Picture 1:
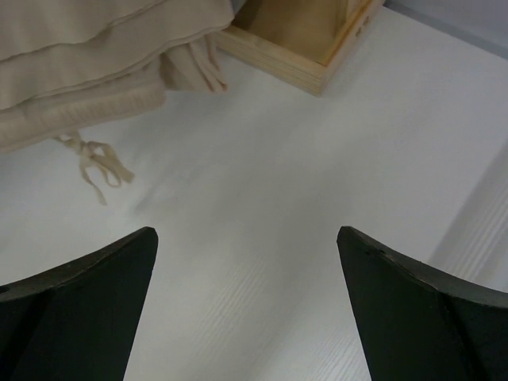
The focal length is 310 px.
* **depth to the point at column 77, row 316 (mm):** 82
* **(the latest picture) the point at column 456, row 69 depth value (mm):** 446
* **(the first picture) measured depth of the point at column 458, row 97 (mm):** 432
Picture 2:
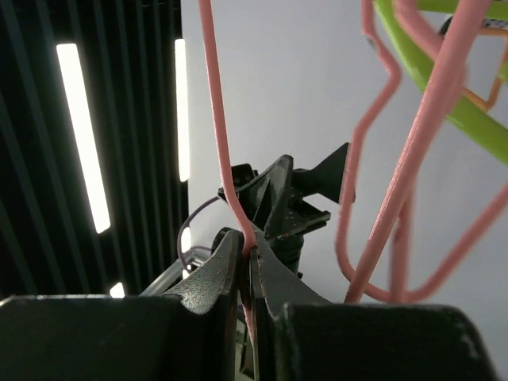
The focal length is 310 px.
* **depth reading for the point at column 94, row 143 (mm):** 1859
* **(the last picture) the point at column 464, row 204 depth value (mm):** 593
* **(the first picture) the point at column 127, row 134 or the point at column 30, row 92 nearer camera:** point at column 30, row 92
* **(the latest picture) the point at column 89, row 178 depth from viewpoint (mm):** 1922
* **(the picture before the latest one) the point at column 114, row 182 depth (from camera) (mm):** 458
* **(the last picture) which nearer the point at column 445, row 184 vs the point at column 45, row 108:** point at column 445, row 184
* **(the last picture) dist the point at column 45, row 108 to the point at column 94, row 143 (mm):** 347
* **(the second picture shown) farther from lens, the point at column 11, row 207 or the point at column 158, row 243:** point at column 158, row 243
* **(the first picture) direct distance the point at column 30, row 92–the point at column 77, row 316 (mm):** 225
